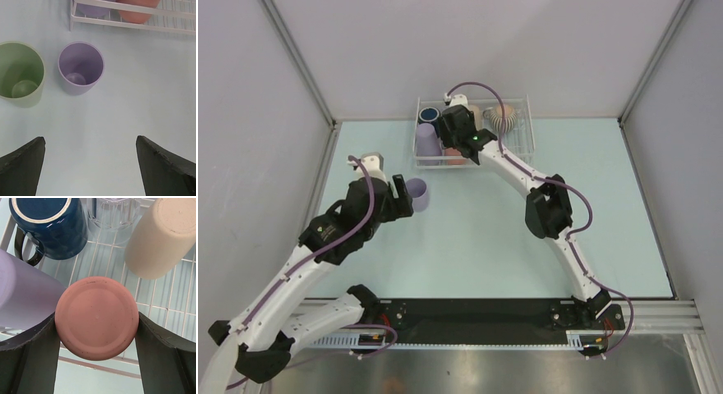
[request] How far must I translate sideways so my jaws align with the pale green cup at <13, 73>? Spell it out.
[reply] One hundred forty-two millimetres left.
[request] Would the gripper still be short of the pale green cup at <13, 73> after advancing 90 millimetres in the direction it points?
[reply] Yes.
